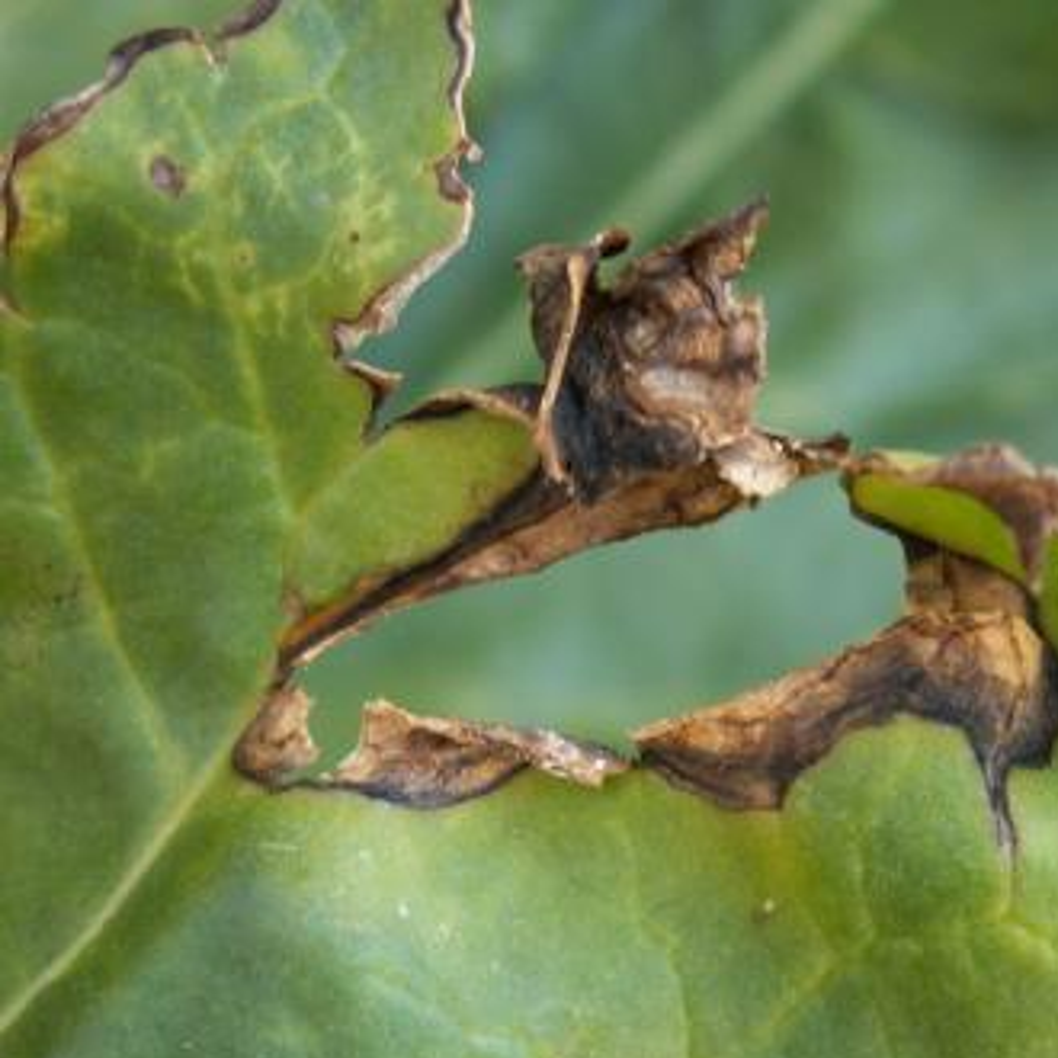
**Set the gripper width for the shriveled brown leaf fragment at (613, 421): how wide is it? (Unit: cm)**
Approx. 1.9cm.

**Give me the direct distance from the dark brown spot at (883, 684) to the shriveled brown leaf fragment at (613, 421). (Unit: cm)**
Approx. 2.3cm.

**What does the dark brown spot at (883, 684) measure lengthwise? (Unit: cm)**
Approx. 2.5cm.

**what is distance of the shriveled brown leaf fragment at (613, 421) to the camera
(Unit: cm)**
Approx. 27.0cm.

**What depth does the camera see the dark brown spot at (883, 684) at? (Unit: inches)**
Approx. 10.8in.

